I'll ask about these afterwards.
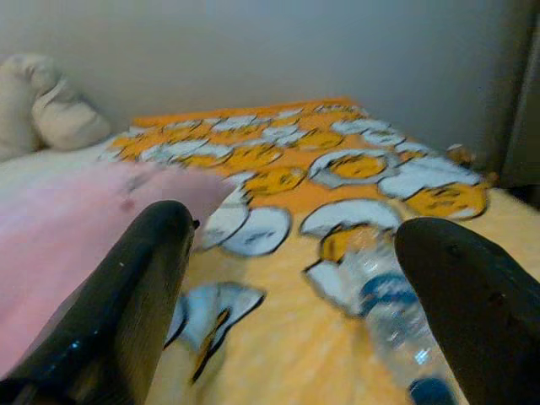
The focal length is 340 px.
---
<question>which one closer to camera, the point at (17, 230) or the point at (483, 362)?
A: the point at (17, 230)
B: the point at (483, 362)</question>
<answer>B</answer>
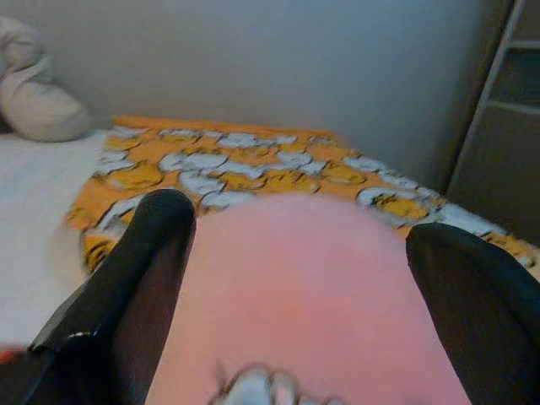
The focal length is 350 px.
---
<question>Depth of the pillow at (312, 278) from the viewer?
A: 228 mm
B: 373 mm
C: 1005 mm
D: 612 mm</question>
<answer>A</answer>
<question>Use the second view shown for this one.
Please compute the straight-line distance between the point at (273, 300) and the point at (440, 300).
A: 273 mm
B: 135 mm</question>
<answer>B</answer>
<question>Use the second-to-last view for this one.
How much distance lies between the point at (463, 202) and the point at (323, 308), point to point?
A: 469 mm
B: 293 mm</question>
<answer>B</answer>
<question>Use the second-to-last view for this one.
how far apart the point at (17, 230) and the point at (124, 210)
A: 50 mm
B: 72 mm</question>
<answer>B</answer>
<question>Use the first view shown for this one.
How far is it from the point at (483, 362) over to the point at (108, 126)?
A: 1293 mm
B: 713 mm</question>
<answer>A</answer>
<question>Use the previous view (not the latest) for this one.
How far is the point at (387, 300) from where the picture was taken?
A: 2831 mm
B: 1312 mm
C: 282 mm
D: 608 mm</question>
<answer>C</answer>
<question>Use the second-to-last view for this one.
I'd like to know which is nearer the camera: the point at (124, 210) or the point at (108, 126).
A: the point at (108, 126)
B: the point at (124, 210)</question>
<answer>B</answer>
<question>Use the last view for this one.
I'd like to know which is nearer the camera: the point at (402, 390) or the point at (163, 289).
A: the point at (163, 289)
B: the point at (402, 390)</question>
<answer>A</answer>
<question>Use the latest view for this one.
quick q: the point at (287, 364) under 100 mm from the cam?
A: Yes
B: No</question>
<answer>B</answer>
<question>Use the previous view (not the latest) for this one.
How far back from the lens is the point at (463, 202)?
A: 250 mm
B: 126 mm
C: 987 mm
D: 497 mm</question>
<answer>D</answer>
